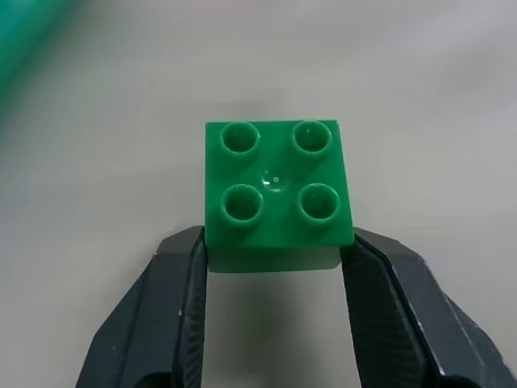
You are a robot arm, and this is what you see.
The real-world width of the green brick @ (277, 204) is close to 3.0 cm.
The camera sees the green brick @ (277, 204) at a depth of 9.4 cm.
